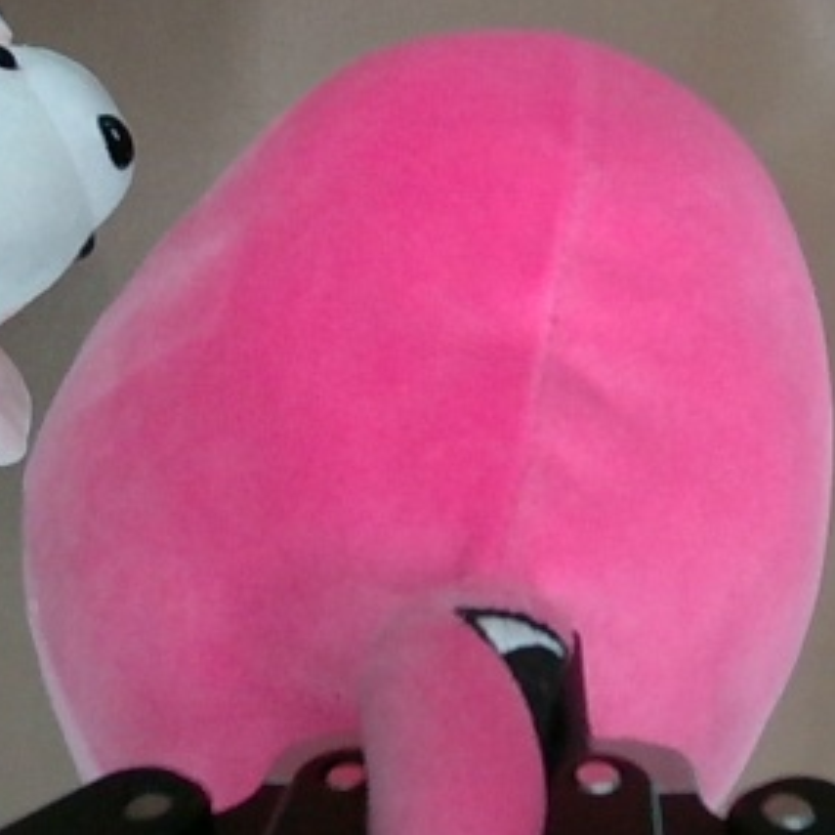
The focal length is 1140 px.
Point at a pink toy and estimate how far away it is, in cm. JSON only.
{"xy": [458, 391], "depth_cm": 15.9}
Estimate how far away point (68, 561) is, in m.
0.164
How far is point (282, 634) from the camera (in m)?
0.147
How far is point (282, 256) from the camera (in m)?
0.171
